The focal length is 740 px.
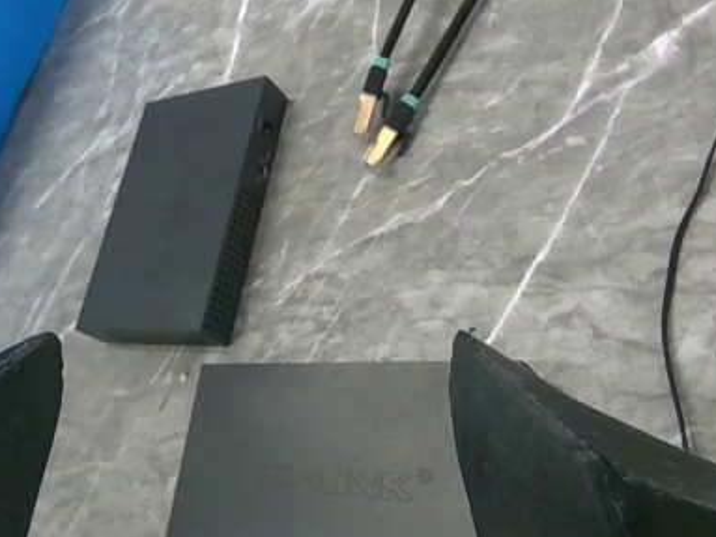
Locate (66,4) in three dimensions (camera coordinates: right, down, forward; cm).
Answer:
(-26.6, -24.1, 64.4)

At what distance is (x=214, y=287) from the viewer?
0.38 m

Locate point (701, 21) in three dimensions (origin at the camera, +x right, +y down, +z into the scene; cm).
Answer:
(14.9, -10.7, 33.4)

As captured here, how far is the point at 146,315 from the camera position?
39.0cm

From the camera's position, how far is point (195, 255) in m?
0.39

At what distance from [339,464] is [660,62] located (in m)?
0.22

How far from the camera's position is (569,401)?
0.11 m

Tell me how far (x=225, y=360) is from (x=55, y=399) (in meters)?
0.24

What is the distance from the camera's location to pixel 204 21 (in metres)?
0.52

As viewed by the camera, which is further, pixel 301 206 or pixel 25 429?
pixel 301 206

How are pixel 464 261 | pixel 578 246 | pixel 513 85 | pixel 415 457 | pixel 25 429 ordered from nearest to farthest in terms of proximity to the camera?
pixel 25 429 < pixel 415 457 < pixel 578 246 < pixel 464 261 < pixel 513 85

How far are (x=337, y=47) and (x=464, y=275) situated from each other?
0.595 ft

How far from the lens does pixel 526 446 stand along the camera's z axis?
105 mm

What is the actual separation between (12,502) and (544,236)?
0.26m

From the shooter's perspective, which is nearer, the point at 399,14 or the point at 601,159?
the point at 601,159

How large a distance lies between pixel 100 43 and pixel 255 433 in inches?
15.86

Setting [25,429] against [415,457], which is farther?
[415,457]

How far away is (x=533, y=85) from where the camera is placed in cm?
36.3

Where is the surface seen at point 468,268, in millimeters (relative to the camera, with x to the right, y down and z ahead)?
(49, 0, 339)

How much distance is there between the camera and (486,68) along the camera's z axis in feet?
1.25

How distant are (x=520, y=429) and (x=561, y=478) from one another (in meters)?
0.01

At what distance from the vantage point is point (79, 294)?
46.6 cm

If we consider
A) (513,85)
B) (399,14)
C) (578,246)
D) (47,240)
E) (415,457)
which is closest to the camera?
(415,457)
